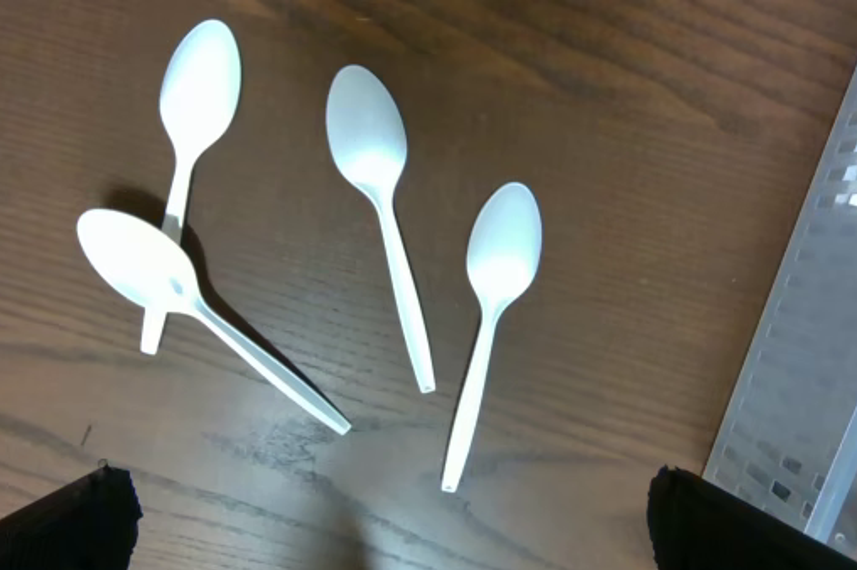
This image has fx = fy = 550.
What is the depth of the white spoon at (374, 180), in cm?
27.6
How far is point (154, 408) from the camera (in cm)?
29.3
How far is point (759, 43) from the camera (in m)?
0.267
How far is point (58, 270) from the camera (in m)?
0.280
